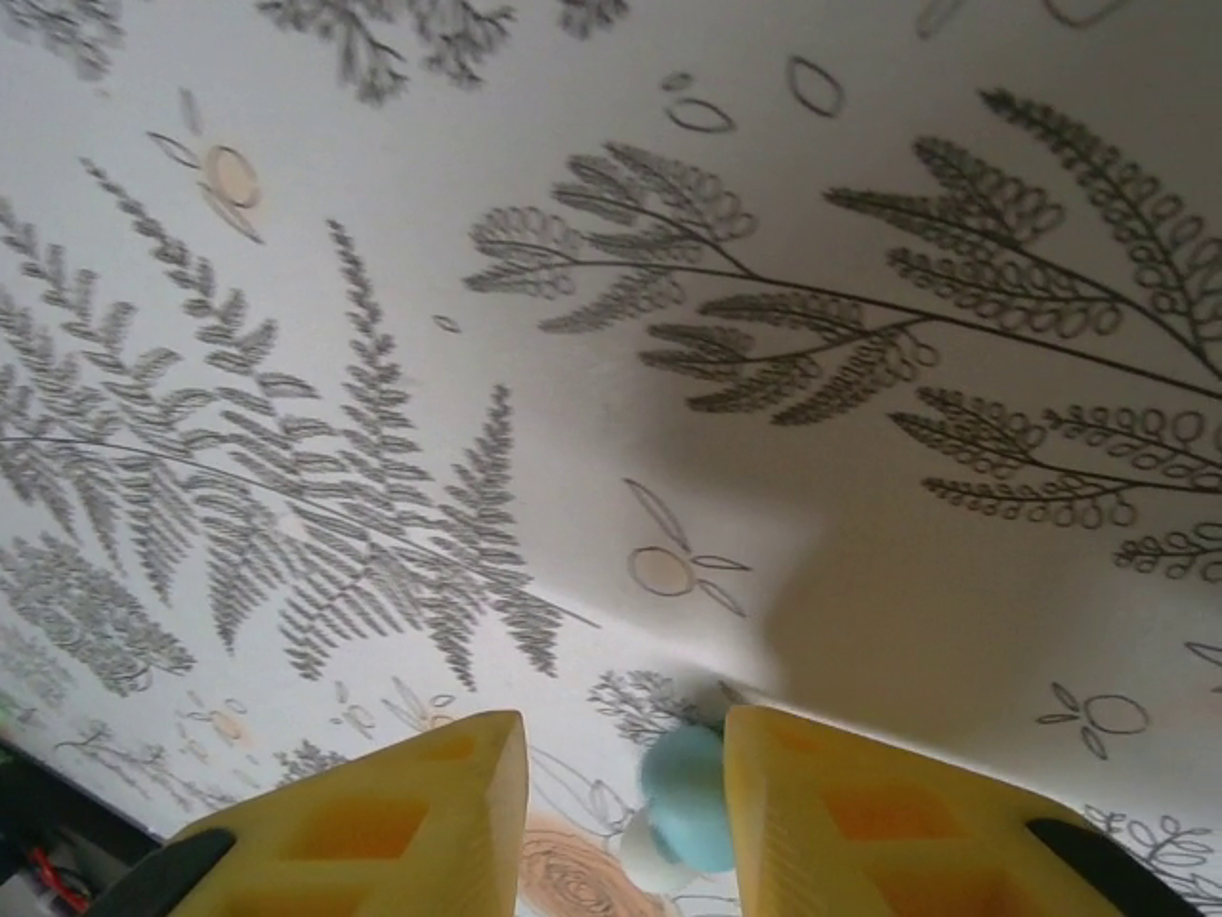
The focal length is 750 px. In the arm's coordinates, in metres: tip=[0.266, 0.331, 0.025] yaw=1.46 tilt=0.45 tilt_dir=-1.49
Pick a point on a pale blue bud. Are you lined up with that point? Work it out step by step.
Pale blue bud: pixel (682, 788)
Going straight down, the gripper lands at: (668, 665)
Gap right in the picture ≈ 0.007 m
Gap up in the picture ≈ -0.009 m
Picture right, in the arm's axes = (cos(yaw), sin(yaw)) = (cos(1.46), sin(1.46)) = (0.111, 0.994)
Picture up, in the arm's axes = (-sin(yaw), cos(yaw)) = (-0.994, 0.111)
Move = gap right * picture right + gap up * picture up = 0.007 * (0.111, 0.994) + (-0.009) * (-0.994, 0.111) = (0.010, 0.006) m
Goal = tip + move = (0.266, 0.331) + (0.010, 0.006) = (0.276, 0.337) m
Distance to move = sqrt(0.010^2 + 0.006^2) = 0.012 m
Lined up (within 0.02 m)? 0.012 < 0.02, so yes
